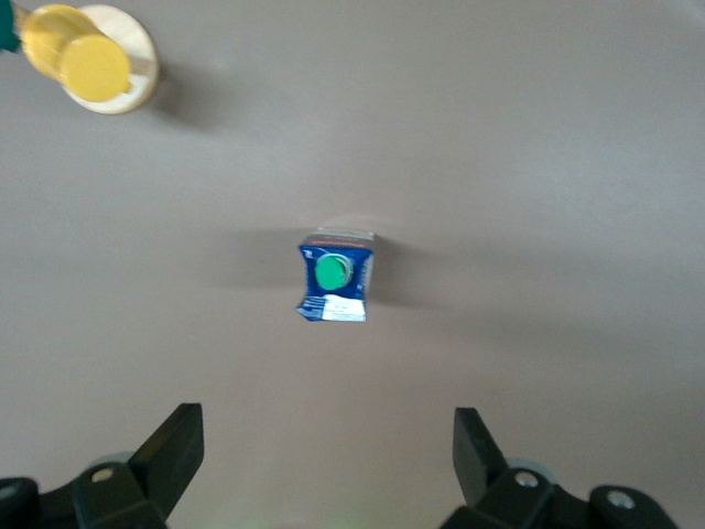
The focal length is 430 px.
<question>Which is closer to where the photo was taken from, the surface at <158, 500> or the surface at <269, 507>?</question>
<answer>The surface at <158, 500>.</answer>
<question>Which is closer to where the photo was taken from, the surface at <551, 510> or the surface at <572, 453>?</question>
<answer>The surface at <551, 510>.</answer>
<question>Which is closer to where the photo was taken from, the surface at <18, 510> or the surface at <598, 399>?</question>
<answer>The surface at <18, 510>.</answer>
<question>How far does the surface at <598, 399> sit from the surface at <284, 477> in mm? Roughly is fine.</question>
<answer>Approximately 494 millimetres.</answer>
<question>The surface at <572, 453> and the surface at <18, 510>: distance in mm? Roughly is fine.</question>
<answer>Approximately 724 millimetres.</answer>
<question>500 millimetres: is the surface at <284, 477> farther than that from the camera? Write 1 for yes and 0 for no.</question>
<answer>1</answer>
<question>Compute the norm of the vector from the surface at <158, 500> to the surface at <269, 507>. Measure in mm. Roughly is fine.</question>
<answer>Approximately 643 millimetres.</answer>
